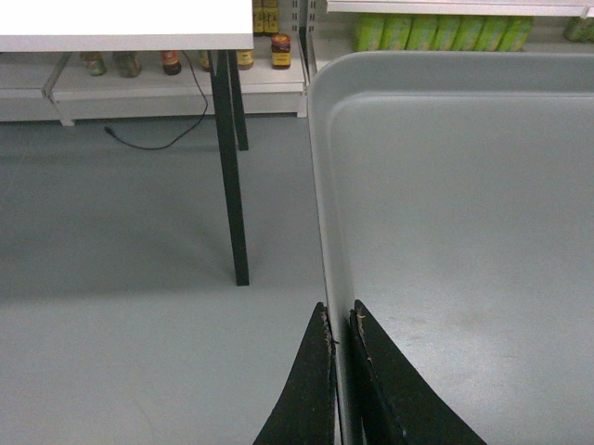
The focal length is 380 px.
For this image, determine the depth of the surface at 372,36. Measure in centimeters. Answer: roughly 146.3 cm
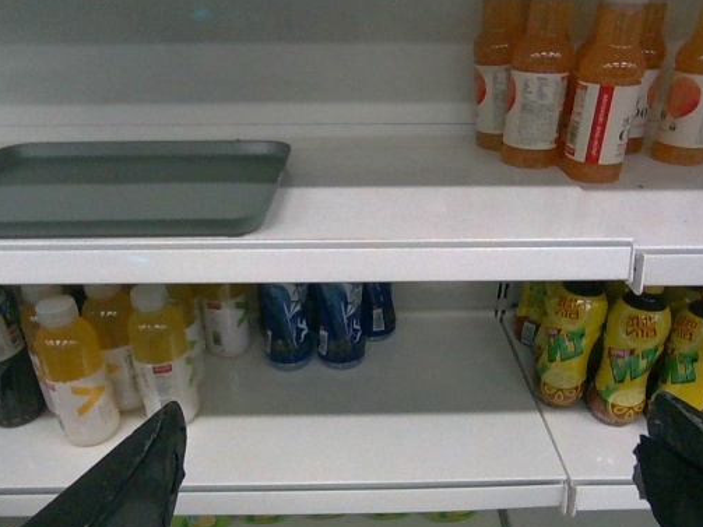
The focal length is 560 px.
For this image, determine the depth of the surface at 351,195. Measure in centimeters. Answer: roughly 59.8 cm
